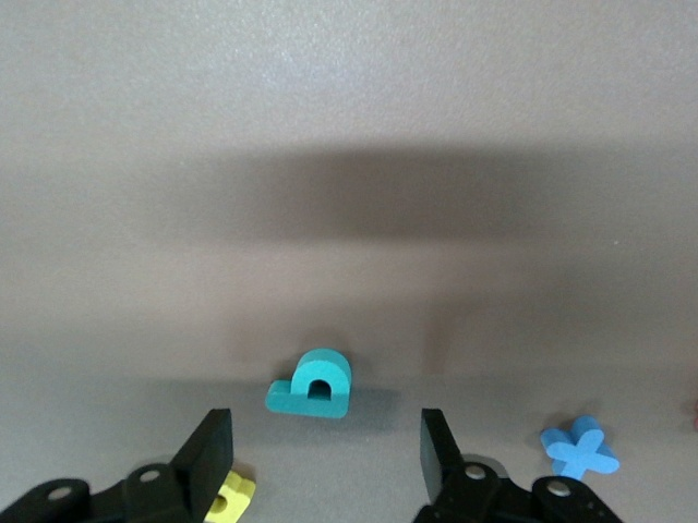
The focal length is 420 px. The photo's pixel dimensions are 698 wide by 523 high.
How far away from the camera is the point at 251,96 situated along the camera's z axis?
130 millimetres

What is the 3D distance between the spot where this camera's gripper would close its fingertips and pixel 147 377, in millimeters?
74

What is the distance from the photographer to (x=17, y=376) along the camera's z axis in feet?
0.558

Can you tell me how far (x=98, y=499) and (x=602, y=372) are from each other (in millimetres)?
169

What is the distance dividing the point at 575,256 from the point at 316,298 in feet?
0.297

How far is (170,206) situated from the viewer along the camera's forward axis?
0.143 metres

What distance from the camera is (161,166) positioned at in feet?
0.453

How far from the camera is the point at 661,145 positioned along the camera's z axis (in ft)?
0.426

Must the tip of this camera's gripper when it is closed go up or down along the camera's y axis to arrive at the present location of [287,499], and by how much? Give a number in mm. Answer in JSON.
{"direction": "down", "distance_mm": 42}

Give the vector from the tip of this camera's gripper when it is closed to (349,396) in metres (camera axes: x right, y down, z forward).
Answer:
(0.009, -0.014, -0.009)

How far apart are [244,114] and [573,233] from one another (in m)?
0.114

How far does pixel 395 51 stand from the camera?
0.124 m

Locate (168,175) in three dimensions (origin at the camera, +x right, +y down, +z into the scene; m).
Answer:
(-0.061, -0.030, 0.139)

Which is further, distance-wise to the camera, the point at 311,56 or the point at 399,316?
the point at 399,316

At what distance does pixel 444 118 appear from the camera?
130 mm

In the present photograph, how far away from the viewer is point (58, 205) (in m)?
0.144

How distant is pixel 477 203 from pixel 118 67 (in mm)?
120

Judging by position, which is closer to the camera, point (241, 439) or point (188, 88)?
point (188, 88)

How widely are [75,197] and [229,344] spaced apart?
0.242 ft

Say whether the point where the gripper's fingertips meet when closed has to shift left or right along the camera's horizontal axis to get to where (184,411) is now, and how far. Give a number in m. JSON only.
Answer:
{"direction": "left", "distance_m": 0.058}

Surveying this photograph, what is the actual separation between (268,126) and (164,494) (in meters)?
0.106

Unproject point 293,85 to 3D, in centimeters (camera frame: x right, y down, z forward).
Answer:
(-1.8, -5.5, 12.8)

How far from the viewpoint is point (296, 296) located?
15.3 cm

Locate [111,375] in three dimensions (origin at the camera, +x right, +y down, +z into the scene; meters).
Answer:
(-0.096, 0.044, 0.168)

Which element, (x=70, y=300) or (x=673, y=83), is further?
(x=70, y=300)
